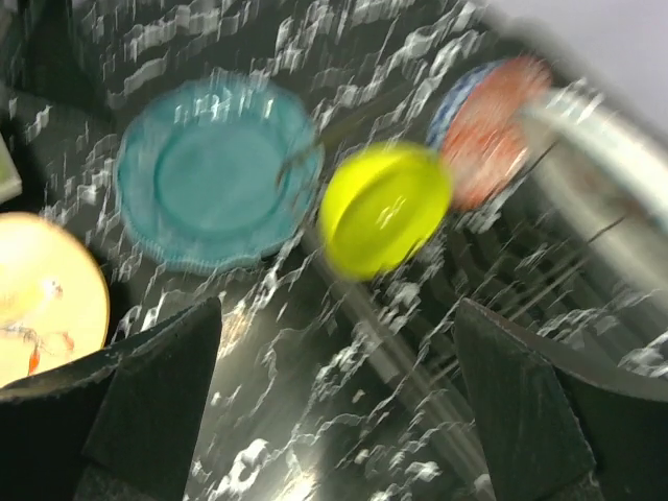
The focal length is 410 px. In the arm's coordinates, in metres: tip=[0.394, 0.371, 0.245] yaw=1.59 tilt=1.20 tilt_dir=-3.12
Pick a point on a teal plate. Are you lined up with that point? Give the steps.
Teal plate: pixel (203, 156)
Spot straight below the gripper: (341, 359)
Error right in the image ~ -0.139 m
Error up in the image ~ 0.202 m
Image right, in the arm's axes = (cos(yaw), sin(yaw)) = (cos(1.59), sin(1.59)) = (-0.019, 1.000)
Image up, in the arm's axes = (-sin(yaw), cos(yaw)) = (-1.000, -0.019)
Move = error right * image right + error up * image up = -0.139 * (-0.019, 1.000) + 0.202 * (-1.000, -0.019) = (-0.199, -0.143) m
Goal = tip + move = (0.394, 0.371) + (-0.199, -0.143) = (0.195, 0.228) m
Distance to move = sqrt((-0.199)**2 + (-0.143)**2) = 0.245 m
Lined up (within 0.02 m)? 0.245 >= 0.02, so no
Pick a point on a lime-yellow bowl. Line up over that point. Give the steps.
Lime-yellow bowl: pixel (388, 195)
Spot straight below the gripper: (341, 359)
Error right in the image ~ 0.037 m
Error up in the image ~ 0.108 m
Image right, in the arm's axes = (cos(yaw), sin(yaw)) = (cos(1.59), sin(1.59)) = (-0.019, 1.000)
Image up, in the arm's axes = (-sin(yaw), cos(yaw)) = (-1.000, -0.019)
Move = error right * image right + error up * image up = 0.037 * (-0.019, 1.000) + 0.108 * (-1.000, -0.019) = (-0.109, 0.035) m
Goal = tip + move = (0.394, 0.371) + (-0.109, 0.035) = (0.285, 0.406) m
Distance to move = sqrt((-0.109)**2 + 0.035**2) = 0.114 m
Lined up already (within 0.02 m)? 0.114 >= 0.02, so no
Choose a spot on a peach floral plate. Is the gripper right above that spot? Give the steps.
Peach floral plate: pixel (54, 294)
Spot straight below the gripper: (341, 359)
Error right in the image ~ -0.266 m
Error up in the image ~ 0.059 m
Image right, in the arm's axes = (cos(yaw), sin(yaw)) = (cos(1.59), sin(1.59)) = (-0.019, 1.000)
Image up, in the arm's axes = (-sin(yaw), cos(yaw)) = (-1.000, -0.019)
Move = error right * image right + error up * image up = -0.266 * (-0.019, 1.000) + 0.059 * (-1.000, -0.019) = (-0.054, -0.267) m
Goal = tip + move = (0.394, 0.371) + (-0.054, -0.267) = (0.340, 0.104) m
Distance to move = sqrt((-0.054)**2 + (-0.267)**2) = 0.272 m
Lined up (within 0.02 m)? 0.272 >= 0.02, so no
